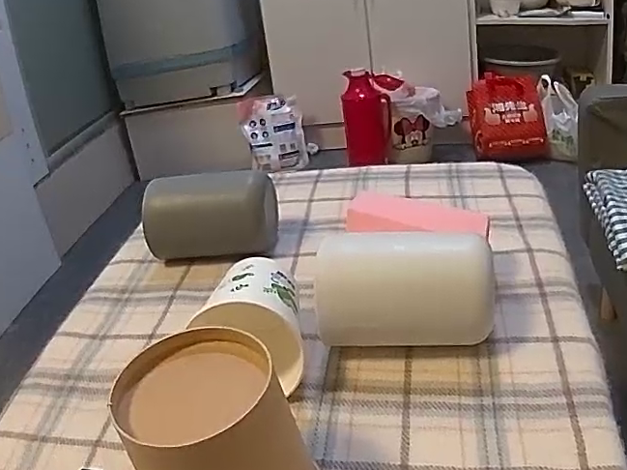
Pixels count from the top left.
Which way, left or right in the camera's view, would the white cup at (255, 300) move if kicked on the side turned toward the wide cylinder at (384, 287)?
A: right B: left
B
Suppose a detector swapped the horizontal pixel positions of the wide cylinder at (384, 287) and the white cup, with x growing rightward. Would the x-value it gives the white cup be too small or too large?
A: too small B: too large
B
